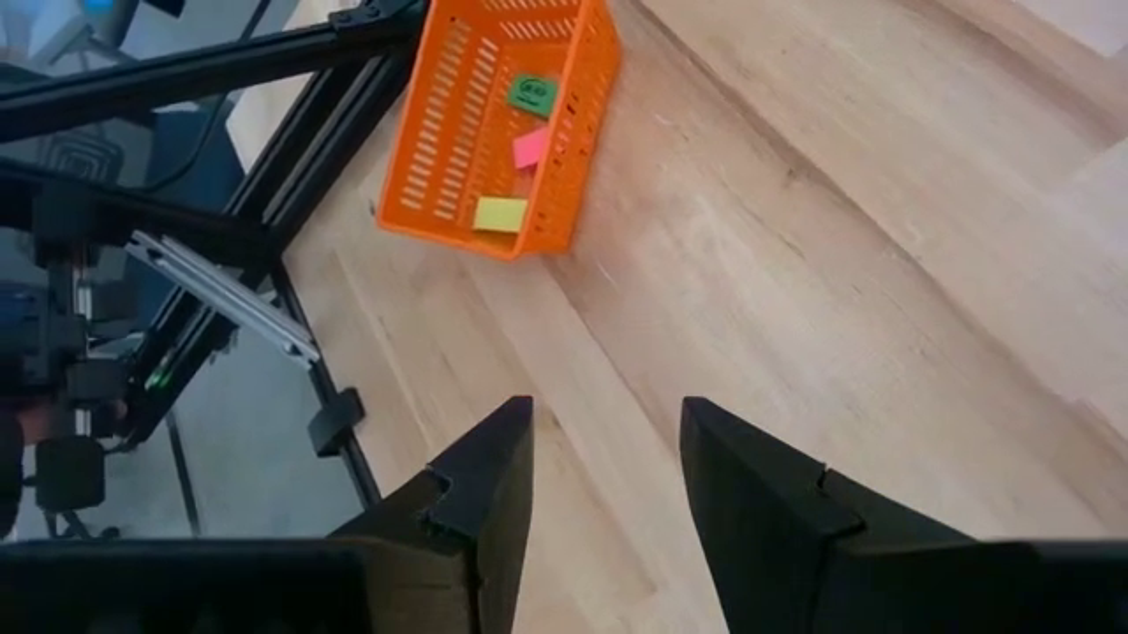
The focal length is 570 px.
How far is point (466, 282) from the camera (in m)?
0.374
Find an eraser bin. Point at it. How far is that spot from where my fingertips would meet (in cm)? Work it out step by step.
Where the fingertips would meet: pixel (615, 417), depth ≈ 10.9 cm
Eraser bin: pixel (503, 122), depth ≈ 36.7 cm
Forward = object depth - fingertip depth = 36.7 - 10.9 = 25.8 cm
Right of the fingertips ≈ -4.7 cm
Down from the fingertips ≈ -14.5 cm
Straight-line distance = √(forward² + right² + down²) = √(25.8² + (-4.7)² + (-14.5)²) = 30.0 cm
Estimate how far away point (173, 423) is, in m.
2.303
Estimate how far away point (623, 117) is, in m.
0.321
